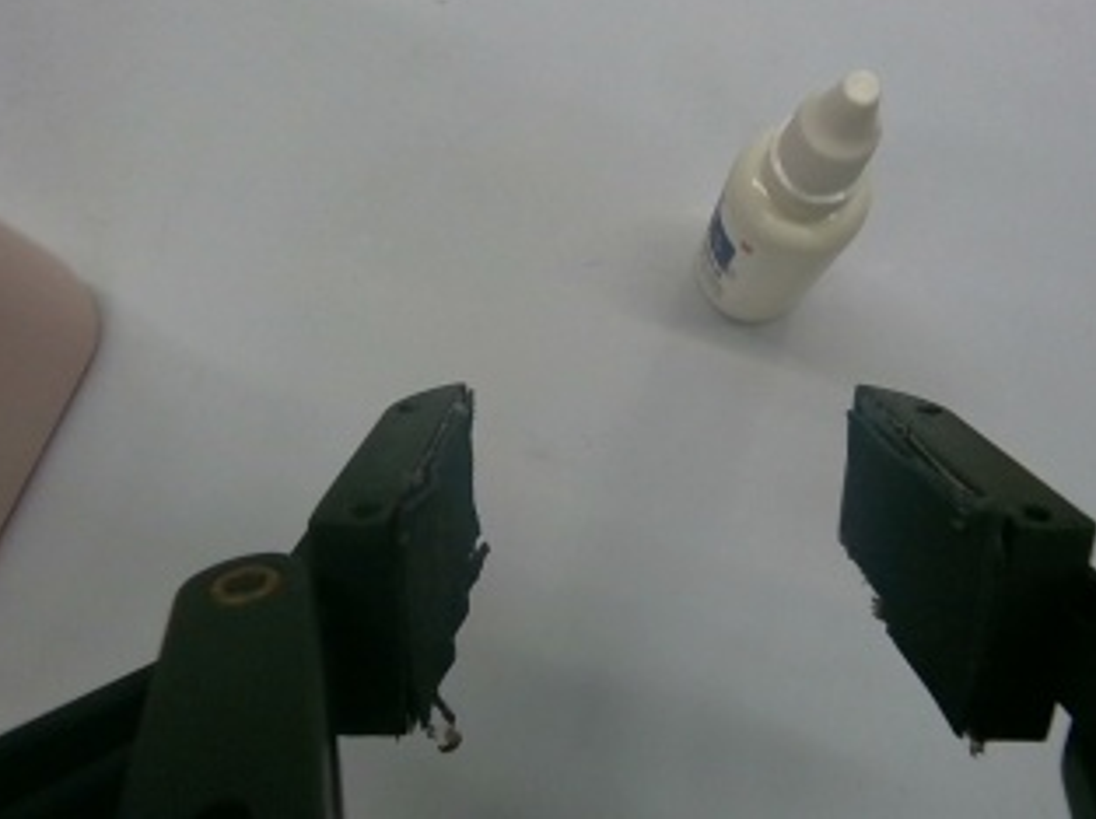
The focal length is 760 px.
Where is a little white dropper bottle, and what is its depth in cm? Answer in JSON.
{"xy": [786, 204], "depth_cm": 15.6}
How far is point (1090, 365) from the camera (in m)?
0.21
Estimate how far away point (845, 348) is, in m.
0.21
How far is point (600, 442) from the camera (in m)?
0.20
